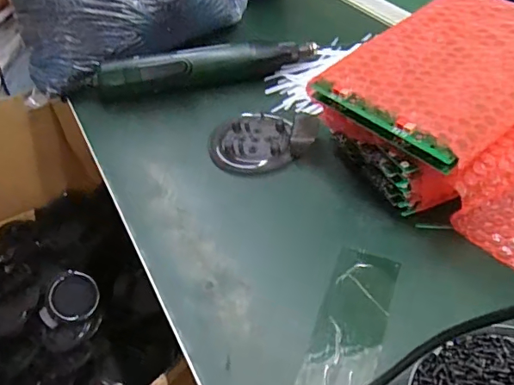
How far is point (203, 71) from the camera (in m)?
0.52
